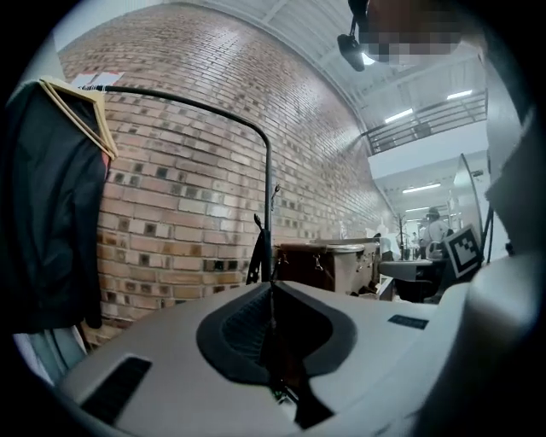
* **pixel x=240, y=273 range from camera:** 0.599 metres
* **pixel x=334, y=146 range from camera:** 1.516 metres
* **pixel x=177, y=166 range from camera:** 0.485 metres
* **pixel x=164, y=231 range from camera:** 0.433 metres
